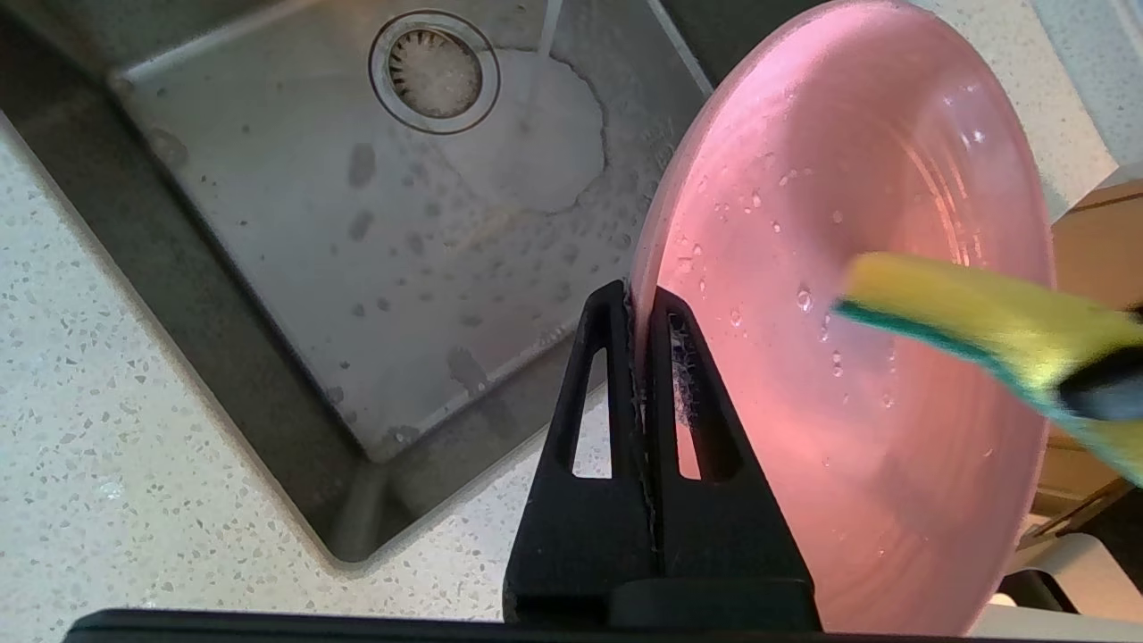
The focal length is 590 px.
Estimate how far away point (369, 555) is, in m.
0.294
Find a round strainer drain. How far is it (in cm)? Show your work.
Location: (434, 70)
Edge pixels: (370, 72), (498, 72)
Span in pixels = 498 - 370 = 128 px
Physical span ~ 11.3 cm
Distance = focal length * physical span / span in pixels = 590 * 11.3 / 128 = 52.1 cm
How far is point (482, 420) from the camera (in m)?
0.474
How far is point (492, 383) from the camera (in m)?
0.509
